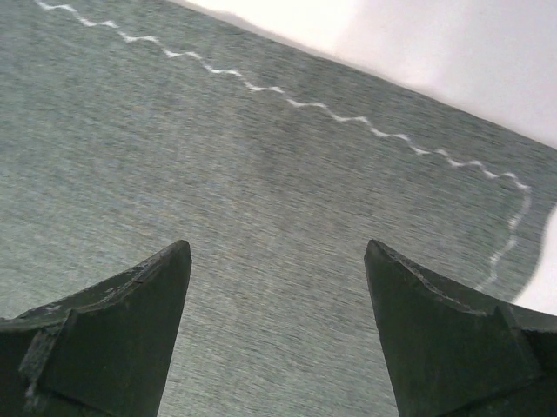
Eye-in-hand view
(1) Depth reading at pixel (312, 115)? Measure in meters. Use a full sentence.
Solution: The estimated depth of pixel (312, 115) from the camera is 0.210 metres.
(2) Find the real distance, not the image one, between pixel (122, 200) and pixel (312, 115). Measure in meters. Use a full sentence.
Solution: The estimated distance from pixel (312, 115) to pixel (122, 200) is 0.139 metres.
(3) distance camera pixel (430, 249)
Measure in meters. Use a full sentence.
Solution: Pixel (430, 249) sits 0.220 metres from the camera.
(4) Depth to pixel (293, 294), please. Measure in meters. Use a full sentence.
Solution: The distance from the camera to pixel (293, 294) is 0.234 metres.
(5) Find out if pixel (371, 400) is farther than 0.4 metres from the camera
Yes or no?
Solution: no
